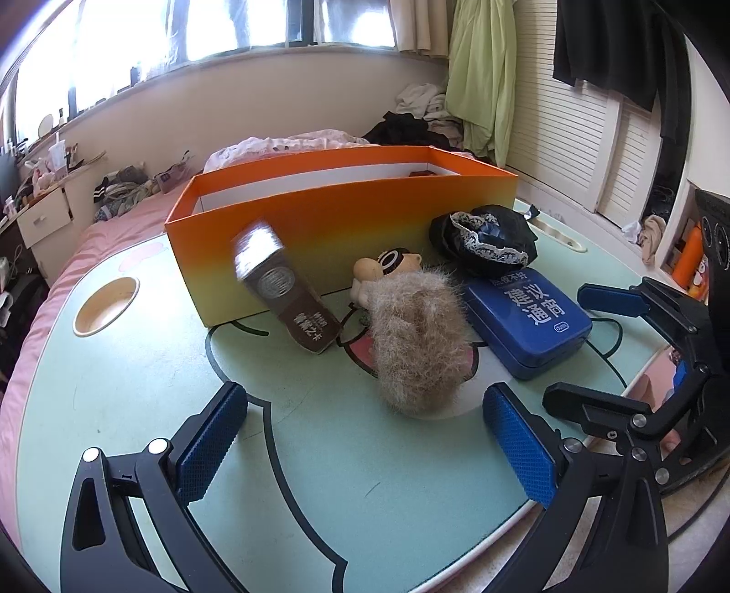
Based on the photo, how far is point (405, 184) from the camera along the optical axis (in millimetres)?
123

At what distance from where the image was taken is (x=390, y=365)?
0.085 meters

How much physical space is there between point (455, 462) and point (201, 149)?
1158 mm

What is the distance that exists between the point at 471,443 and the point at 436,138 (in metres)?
1.080

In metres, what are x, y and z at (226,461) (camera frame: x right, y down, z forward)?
(-0.045, 0.052, 0.082)

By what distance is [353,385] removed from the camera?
107 millimetres

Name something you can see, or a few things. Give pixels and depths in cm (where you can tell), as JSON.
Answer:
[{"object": "black lace-trimmed cloth", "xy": [485, 242]}, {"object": "mint lap table", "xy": [138, 373], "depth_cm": 10.8}, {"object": "brown card box", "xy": [282, 291], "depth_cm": 9.6}, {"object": "orange box", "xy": [319, 224], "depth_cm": 12.0}, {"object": "furry plush doll", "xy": [418, 338], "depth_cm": 8.5}, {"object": "blue tin", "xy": [529, 314], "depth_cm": 10.6}]

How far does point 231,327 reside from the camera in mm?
131

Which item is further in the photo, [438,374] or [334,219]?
[334,219]

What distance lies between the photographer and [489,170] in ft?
0.558

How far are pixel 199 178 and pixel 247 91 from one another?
92.9cm

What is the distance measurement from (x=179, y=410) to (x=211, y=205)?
0.518ft

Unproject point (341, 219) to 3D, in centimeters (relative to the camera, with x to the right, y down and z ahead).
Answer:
(-0.7, -4.2, 12.3)

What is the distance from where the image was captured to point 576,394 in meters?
0.079

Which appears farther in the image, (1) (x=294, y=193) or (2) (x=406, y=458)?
(1) (x=294, y=193)

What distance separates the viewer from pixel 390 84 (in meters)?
0.877

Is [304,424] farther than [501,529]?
Yes

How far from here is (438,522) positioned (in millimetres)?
67
